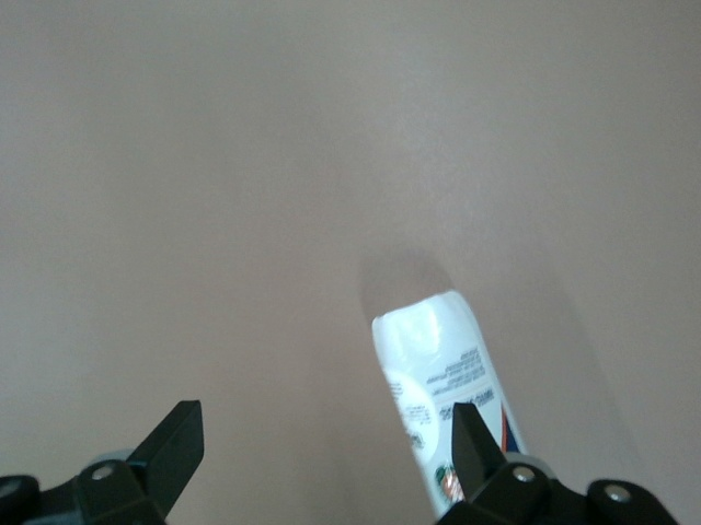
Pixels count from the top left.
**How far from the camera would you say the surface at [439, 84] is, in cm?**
35.7

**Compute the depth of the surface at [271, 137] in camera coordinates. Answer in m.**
0.386

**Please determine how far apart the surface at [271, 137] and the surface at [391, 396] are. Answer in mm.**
252

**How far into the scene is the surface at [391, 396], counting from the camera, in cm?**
34.9

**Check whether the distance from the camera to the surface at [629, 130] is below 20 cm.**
Nope

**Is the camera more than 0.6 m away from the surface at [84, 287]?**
Nope

